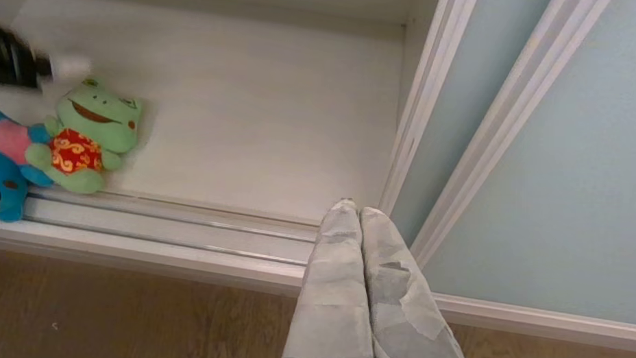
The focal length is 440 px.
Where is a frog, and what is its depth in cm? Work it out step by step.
Position in the image: (92, 128)
Edges: (54, 181), (117, 95)
Apparent span = √((117 - 54)² + (181 - 95)²) = 107 px
True span ≈ 17.4 cm
Distance = focal length × true span / apparent span = 440 × 17.4 / 107 = 71.6 cm
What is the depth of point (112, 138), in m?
0.724
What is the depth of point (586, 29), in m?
0.255
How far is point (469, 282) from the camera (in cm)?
64.0
